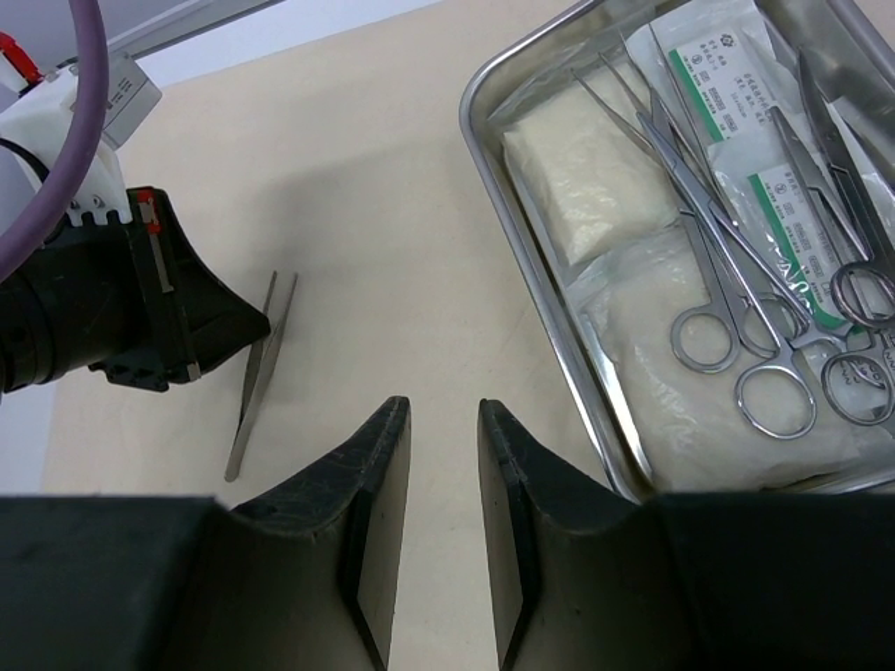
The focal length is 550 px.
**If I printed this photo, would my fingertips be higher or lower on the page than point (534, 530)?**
Higher

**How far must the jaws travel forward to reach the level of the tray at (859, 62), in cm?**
14.1 centimeters

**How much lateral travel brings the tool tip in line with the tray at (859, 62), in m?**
0.168 meters to the right

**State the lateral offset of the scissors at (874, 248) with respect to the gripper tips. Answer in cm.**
17.5 centimeters to the right

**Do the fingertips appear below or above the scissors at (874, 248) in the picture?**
Below

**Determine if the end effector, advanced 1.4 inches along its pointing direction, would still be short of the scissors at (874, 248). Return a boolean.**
True

